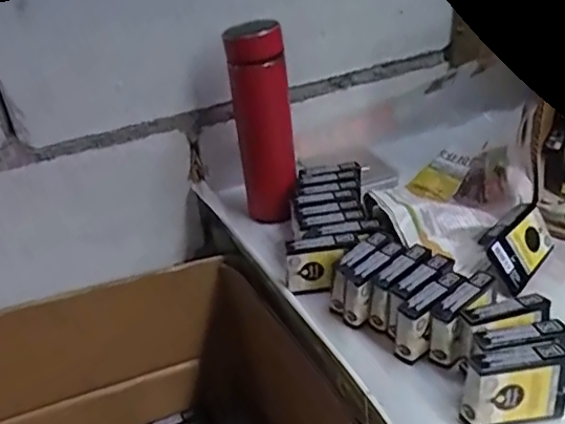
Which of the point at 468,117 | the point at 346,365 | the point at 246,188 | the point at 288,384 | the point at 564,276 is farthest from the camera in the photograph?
the point at 468,117

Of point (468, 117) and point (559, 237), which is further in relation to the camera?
point (468, 117)

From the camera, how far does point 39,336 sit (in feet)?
2.220

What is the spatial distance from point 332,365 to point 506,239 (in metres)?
0.221

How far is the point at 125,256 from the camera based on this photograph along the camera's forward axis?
85.1 centimetres

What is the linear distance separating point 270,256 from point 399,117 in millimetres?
380

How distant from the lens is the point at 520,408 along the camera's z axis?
0.439 meters

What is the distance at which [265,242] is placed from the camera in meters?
0.685

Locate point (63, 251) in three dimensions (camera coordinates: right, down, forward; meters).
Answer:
(-0.296, 0.053, 0.791)

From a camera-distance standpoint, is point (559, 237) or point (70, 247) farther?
point (70, 247)

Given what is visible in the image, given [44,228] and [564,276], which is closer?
[564,276]

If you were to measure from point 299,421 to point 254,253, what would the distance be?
197mm

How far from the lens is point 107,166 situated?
74.8cm

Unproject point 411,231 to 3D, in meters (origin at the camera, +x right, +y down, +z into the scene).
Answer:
(0.134, 0.020, 0.607)

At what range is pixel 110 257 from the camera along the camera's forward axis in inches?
32.96

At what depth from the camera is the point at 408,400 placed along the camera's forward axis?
0.479 metres

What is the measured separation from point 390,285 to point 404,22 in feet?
1.631

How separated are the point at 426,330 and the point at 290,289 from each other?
0.155 meters

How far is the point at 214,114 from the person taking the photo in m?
0.806

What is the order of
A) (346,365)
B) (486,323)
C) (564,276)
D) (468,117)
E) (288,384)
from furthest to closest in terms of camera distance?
1. (468,117)
2. (288,384)
3. (564,276)
4. (346,365)
5. (486,323)

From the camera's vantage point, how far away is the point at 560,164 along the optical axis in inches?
26.66

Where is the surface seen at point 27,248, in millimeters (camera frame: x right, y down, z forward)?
(-332, 47, 762)

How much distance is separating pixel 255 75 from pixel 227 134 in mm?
147
